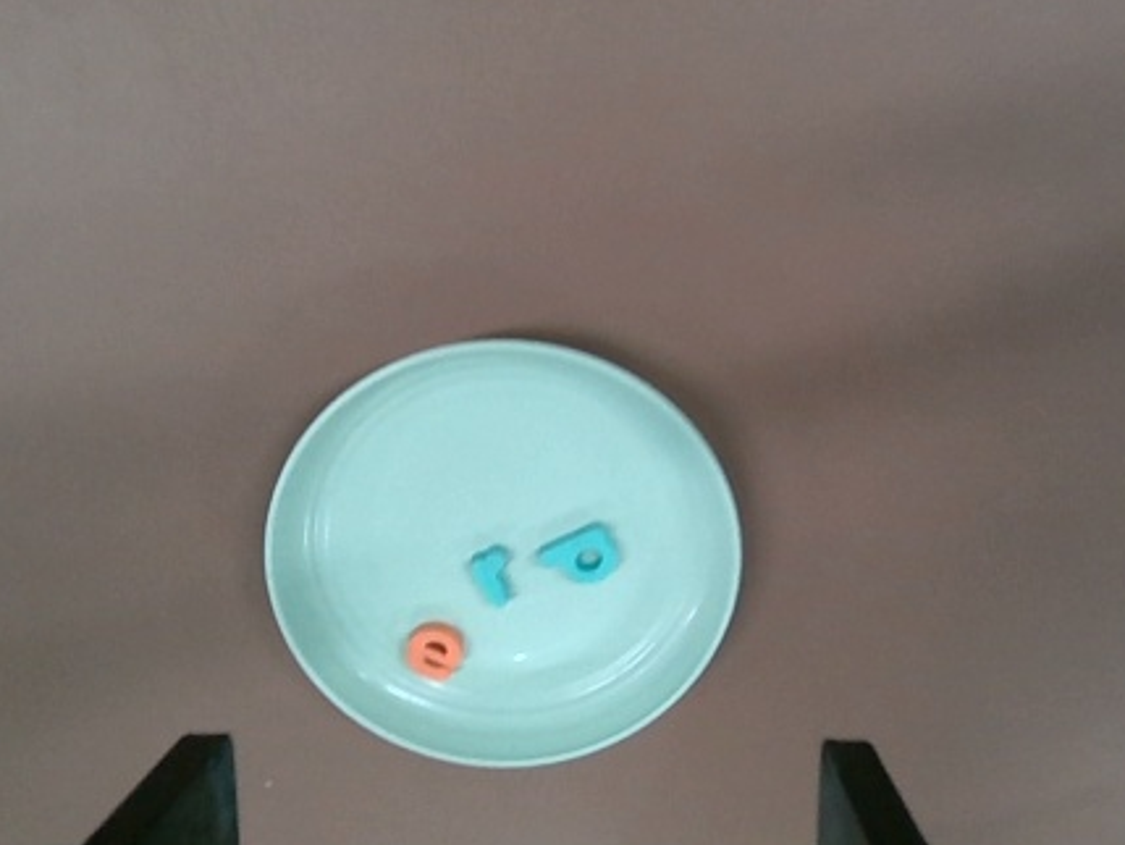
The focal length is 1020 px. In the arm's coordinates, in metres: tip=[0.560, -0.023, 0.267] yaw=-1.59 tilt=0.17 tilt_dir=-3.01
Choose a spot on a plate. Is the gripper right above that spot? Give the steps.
Plate: pixel (507, 547)
Where the gripper would land: (552, 362)
Error right in the picture: about -0.022 m
Error up in the picture: about -0.085 m
Picture right, in the arm's axes = (cos(yaw), sin(yaw)) = (cos(-1.59), sin(-1.59)) = (-0.019, -1.000)
Picture up, in the arm's axes = (-sin(yaw), cos(yaw)) = (1.000, -0.019)
Move = error right * picture right + error up * picture up = -0.022 * (-0.019, -1.000) + (-0.085) * (1.000, -0.019) = (-0.085, 0.024) m
Goal = tip + move = (0.560, -0.023) + (-0.085, 0.024) = (0.475, 0.001) m
Length of the move = sqrt((-0.085)^2 + 0.024^2) = 0.088 m
Lined up (within 0.02 m)? 0.088 >= 0.02, so no
